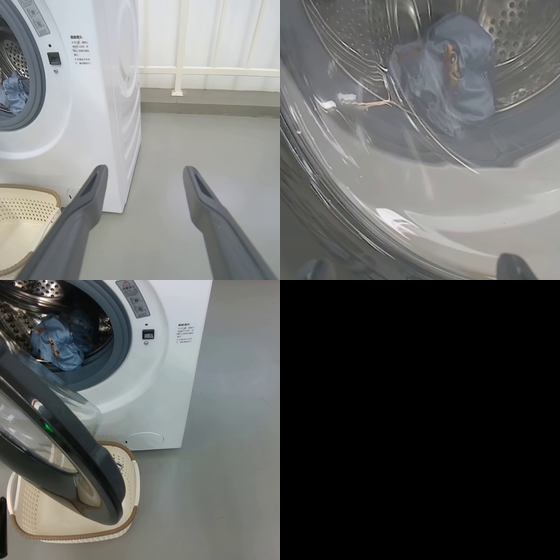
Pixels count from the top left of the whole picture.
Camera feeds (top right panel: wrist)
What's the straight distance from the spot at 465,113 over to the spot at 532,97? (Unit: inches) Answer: 2.6 inches
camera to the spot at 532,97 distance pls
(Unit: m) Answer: That's 0.406 metres.
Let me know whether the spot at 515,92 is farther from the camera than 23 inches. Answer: no
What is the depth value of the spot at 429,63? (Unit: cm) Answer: That's 41.3 centimetres.
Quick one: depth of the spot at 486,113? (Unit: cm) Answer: The spot at 486,113 sits about 42.1 centimetres away.
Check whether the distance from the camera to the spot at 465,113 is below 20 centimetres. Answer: no
